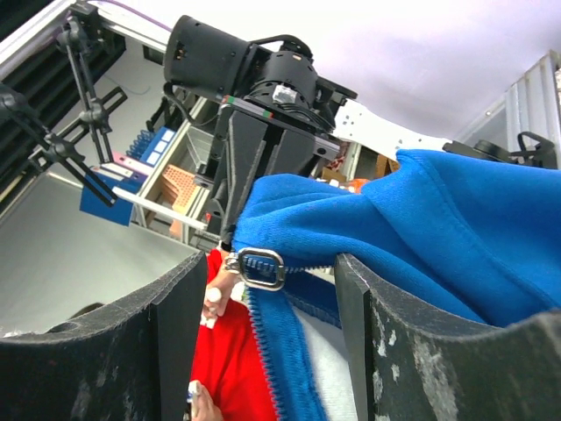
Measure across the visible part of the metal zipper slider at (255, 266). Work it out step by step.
Physical span: about 1.7 cm
Edges: (251, 287), (259, 248)
Span in the image = sqrt((259 - 251)^2 + (287 - 248)^2) = 40 px
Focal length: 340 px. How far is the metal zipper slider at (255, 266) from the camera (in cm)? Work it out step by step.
Distance from the camera = focal length * physical span / span in the image = 340 * 1.7 / 40 = 14.4 cm
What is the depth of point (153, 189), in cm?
219.6
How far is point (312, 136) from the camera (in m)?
0.212
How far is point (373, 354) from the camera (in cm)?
8.3
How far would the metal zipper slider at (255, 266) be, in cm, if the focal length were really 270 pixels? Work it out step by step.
Distance from the camera = focal length * physical span / span in the image = 270 * 1.7 / 40 = 11.5 cm
